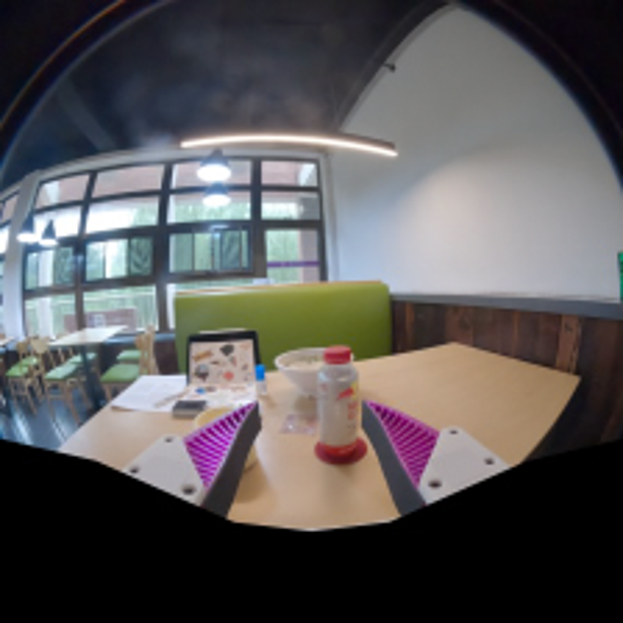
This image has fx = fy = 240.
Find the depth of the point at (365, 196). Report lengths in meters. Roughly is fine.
2.16 meters

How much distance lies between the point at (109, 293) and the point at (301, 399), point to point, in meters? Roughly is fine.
3.26 meters

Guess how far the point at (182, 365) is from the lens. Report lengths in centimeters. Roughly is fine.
118 centimeters

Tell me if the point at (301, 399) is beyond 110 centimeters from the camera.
no

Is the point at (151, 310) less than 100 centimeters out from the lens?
no

